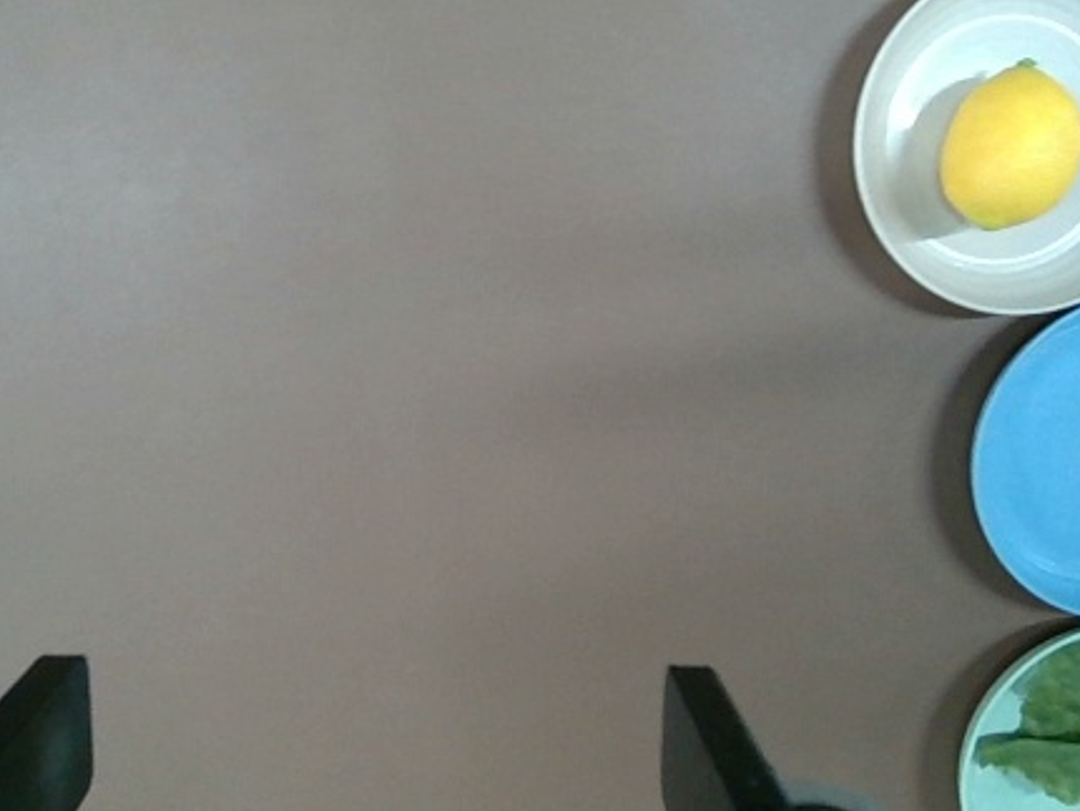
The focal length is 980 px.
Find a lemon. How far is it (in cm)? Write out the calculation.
Location: (1015, 139)
Edge pixels: (957, 109), (1065, 190)
Apparent span = sqrt((1065 - 957)^2 + (190 - 109)^2) = 135 px
True span ≈ 6.8 cm
Depth = focal length * true span / apparent span = 980 * 6.8 / 135 = 49.4 cm
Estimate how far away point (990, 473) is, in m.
0.571
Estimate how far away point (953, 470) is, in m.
0.581
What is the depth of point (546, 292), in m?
0.559
